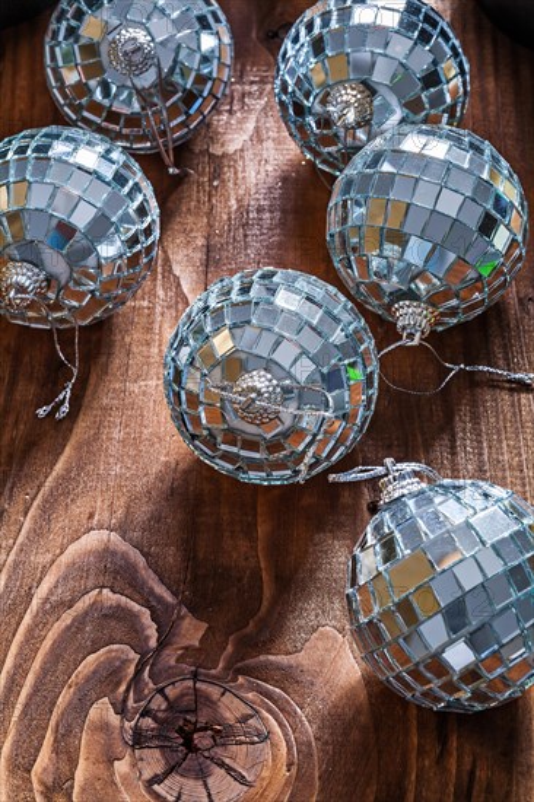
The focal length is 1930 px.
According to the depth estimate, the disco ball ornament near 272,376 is 53 cm from the camera.
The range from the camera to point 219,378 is 54 cm.
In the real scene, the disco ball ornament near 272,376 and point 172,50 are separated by 12 cm, point to point.
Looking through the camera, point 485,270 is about 55 cm away.
